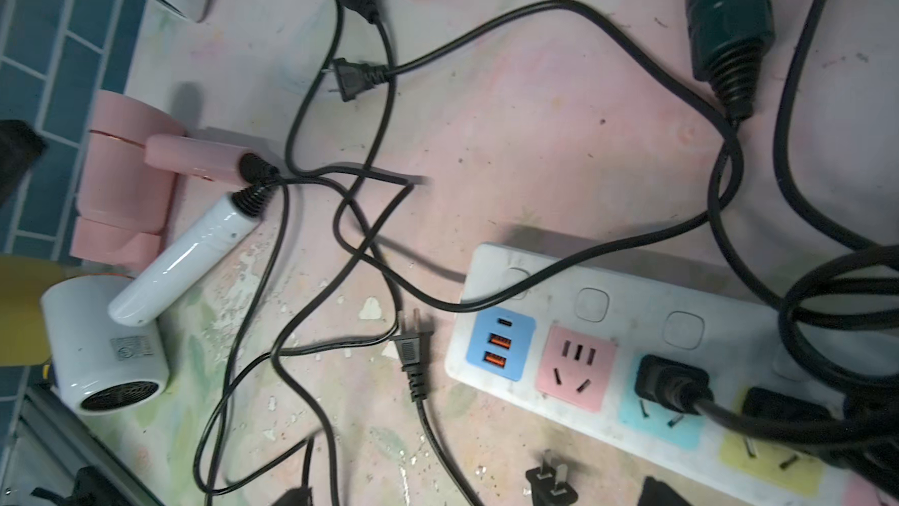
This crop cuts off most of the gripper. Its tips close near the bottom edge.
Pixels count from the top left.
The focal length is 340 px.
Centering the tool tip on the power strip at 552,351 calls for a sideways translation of 44 millimeters right.
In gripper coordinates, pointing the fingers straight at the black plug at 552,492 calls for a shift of 45 millimeters right and 79 millimeters down.
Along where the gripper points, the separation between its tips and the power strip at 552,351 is 89 millimeters.
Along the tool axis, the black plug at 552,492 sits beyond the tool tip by 60 millimeters.
